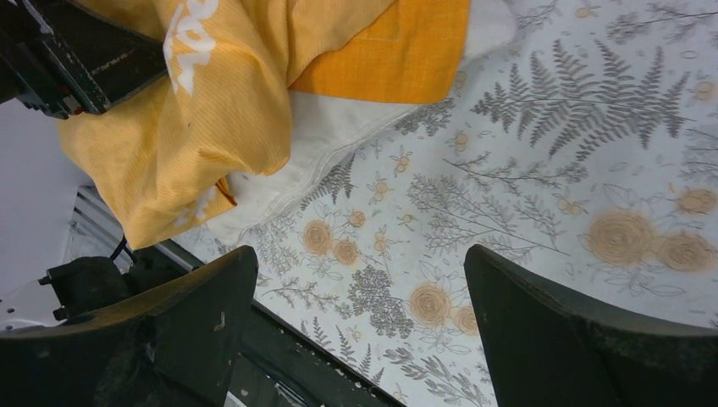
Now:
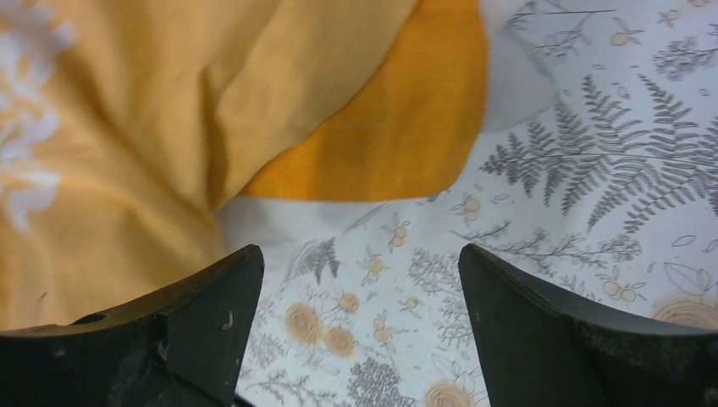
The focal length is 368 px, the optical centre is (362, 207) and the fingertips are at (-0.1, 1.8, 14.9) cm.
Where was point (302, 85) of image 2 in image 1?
[345, 2]
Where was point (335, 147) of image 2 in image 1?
[362, 55]
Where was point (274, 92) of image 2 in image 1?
[327, 4]
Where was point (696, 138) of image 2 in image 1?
[633, 88]
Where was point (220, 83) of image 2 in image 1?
out of view
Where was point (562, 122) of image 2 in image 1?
[536, 75]
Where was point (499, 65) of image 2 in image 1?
[478, 2]
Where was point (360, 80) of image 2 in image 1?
[382, 6]
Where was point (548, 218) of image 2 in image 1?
[519, 149]
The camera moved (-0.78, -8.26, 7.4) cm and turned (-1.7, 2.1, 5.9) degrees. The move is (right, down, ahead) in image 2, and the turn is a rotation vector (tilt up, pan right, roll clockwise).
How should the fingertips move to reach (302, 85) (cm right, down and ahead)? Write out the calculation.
Same point in image 1: (345, 2)
Lens distortion: small
Without the rotation = (345, 2) rotated by (1.7, -2.1, -5.9) degrees = (309, -10)
Shift in y = -10 - 85 = -95 px
Pixels from centre = -10 - 207 = -217 px
Depth = (focal length * move down - pixels from centre * move ahead) / shift = (368 * (-8.26) - (-217) * 7.4) / (-95) = (-3039.68 - (-1605.8)) / (-95) = -1433.88 / (-95) = 15.1 cm
Right of the camera = (x - centre x) * depth / focal length = (302 - 362) * 15.1 / 368 = -2.5 cm
Down from the camera = (y - centre y) * depth / focal length = (85 - 207) * 15.1 / 368 = -5.0 cm
Offset = (right, down, depth) - fingertips = (-2.5, -5.0, 15.1) - (-0.1, 1.8, 14.9) = (-2.4, -6.8, 0.2) cm
Would closing now pinch that exact spot? no
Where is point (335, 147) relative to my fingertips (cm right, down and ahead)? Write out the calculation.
Same point in image 1: (362, 55)
Lens distortion: small
Without the rotation = (362, 55) rotated by (1.7, -2.1, -5.9) degrees = (332, 43)
Shift in y = 43 - 147 = -104 px
Pixels from centre = 43 - 207 = -164 px
Depth = (focal length * move down - pixels from centre * move ahead) / shift = (368 * (-8.26) - (-164) * 7.4) / (-104) = (-3039.68 - (-1213.6)) / (-104) = -1826.08 / (-104) = 17.6 cm
Right of the camera = (x - centre x) * depth / focal length = (335 - 362) * 17.6 / 368 = -1.3 cm
Down from the camera = (y - centre y) * depth / focal length = (147 - 207) * 17.6 / 368 = -2.9 cm
Offset = (right, down, depth) - fingertips = (-1.3, -2.9, 17.6) - (-0.1, 1.8, 14.9) = (-1.2, -4.7, 2.7) cm
Would closing now pinch that exact spot? no
